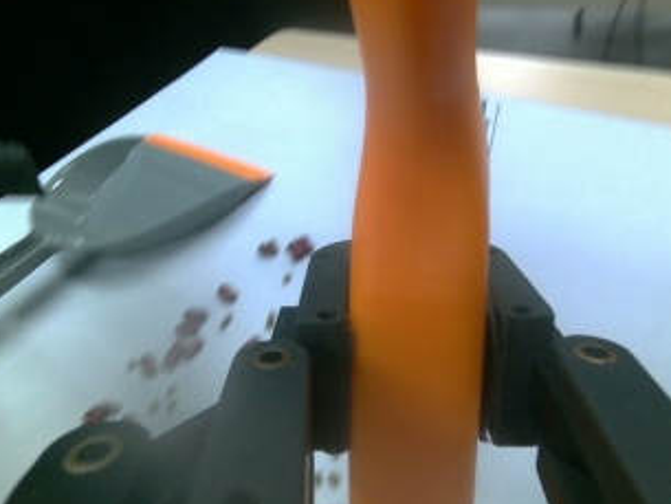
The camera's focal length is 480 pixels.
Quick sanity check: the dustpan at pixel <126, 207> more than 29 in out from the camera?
no
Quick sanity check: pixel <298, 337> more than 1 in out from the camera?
yes
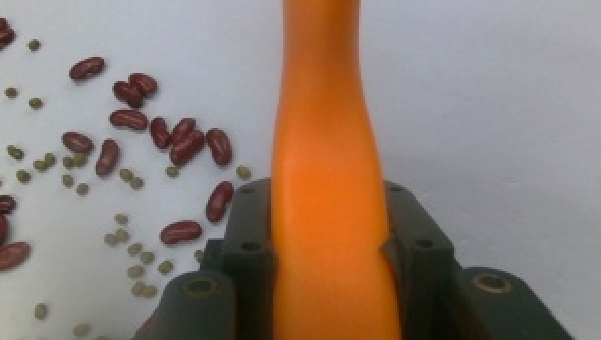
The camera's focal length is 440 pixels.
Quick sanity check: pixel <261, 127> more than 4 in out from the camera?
yes
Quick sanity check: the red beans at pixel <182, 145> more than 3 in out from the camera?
yes
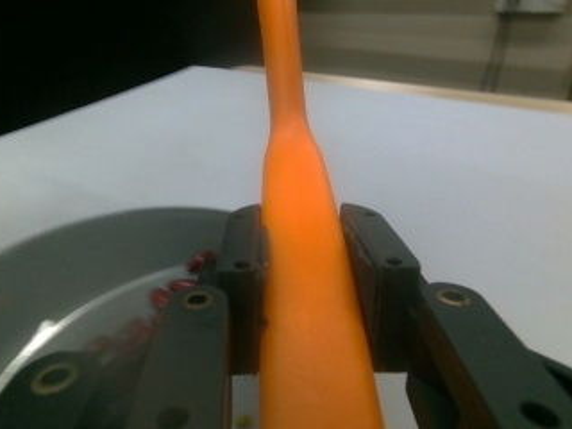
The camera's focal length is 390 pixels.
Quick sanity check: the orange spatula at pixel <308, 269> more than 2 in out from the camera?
yes
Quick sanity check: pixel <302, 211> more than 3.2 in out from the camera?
yes
